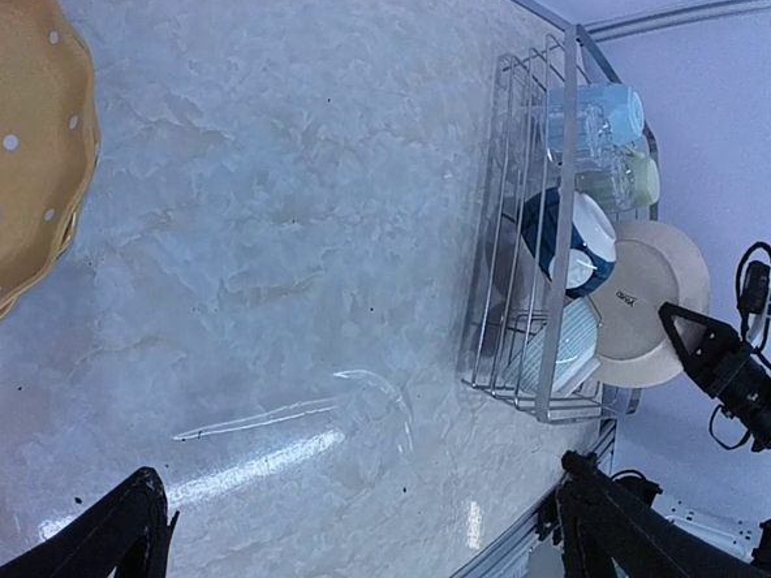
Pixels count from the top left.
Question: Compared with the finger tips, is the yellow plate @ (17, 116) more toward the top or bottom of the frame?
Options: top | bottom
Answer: top

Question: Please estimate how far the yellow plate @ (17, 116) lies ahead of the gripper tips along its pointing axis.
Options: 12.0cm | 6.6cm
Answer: 12.0cm

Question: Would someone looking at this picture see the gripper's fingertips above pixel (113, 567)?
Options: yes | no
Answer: yes

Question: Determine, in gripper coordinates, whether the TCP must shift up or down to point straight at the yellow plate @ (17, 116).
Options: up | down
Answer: up

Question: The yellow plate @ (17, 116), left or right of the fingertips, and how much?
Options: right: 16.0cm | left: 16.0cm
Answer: left: 16.0cm

